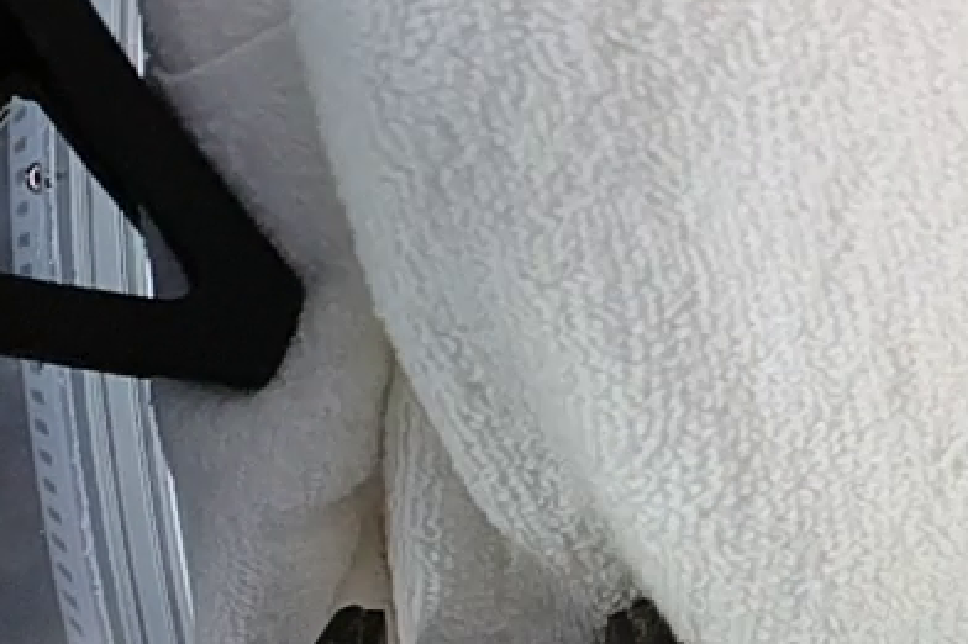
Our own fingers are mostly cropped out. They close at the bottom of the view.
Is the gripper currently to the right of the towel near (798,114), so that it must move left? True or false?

false

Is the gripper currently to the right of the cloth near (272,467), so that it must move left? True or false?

true

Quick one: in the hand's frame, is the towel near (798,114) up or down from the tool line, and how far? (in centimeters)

up 6.4 cm

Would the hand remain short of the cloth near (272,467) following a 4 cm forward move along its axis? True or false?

false

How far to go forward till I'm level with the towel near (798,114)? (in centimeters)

0.7 cm

